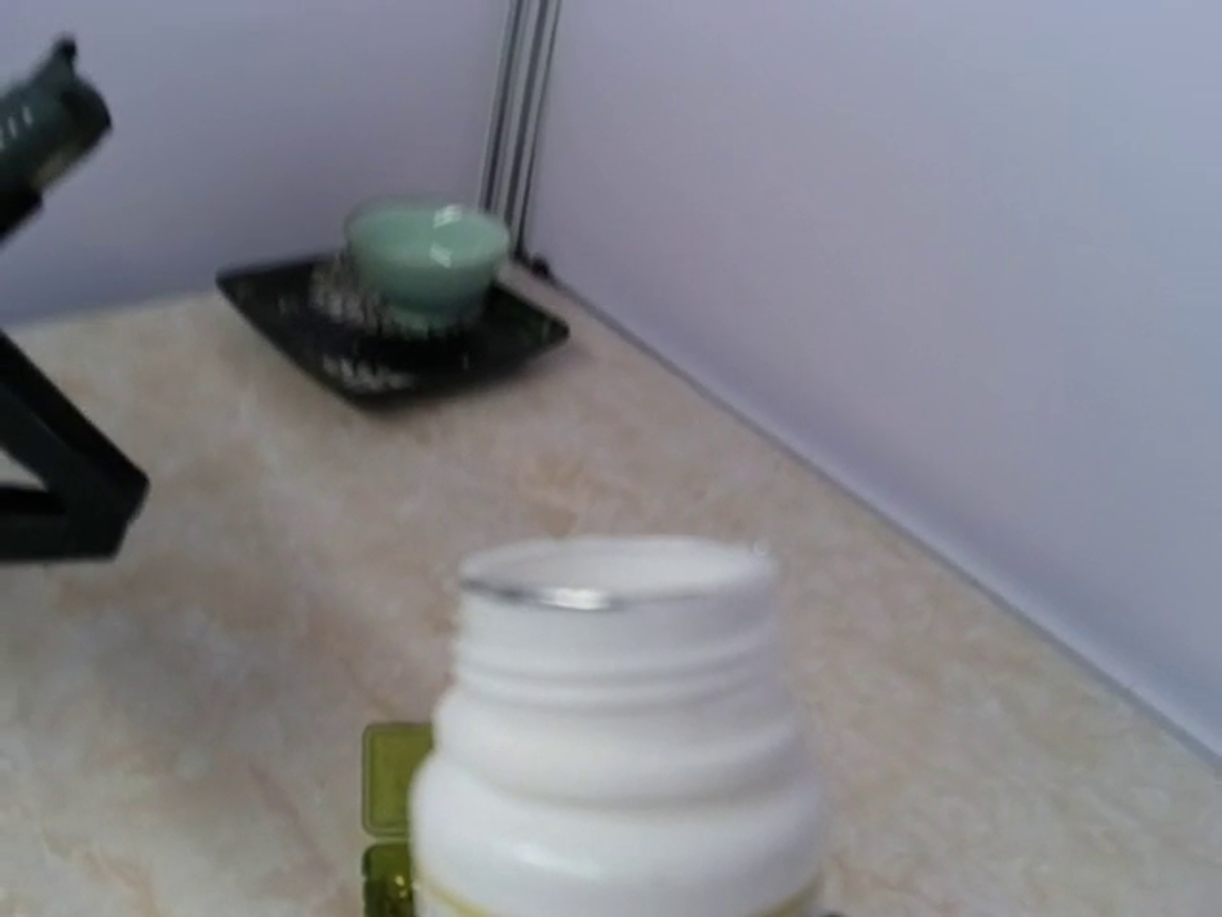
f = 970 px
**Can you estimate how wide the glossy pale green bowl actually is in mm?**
101

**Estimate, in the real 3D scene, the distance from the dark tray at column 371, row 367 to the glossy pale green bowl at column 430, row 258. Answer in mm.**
90

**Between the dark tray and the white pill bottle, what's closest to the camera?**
white pill bottle

